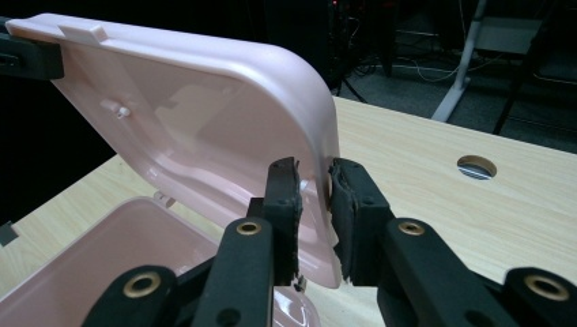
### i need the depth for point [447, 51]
188.5 centimetres.

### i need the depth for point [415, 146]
46.3 centimetres.

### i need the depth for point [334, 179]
9.3 centimetres.

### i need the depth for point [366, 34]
197.6 centimetres.

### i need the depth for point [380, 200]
7.7 centimetres.

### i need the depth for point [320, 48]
152.5 centimetres.

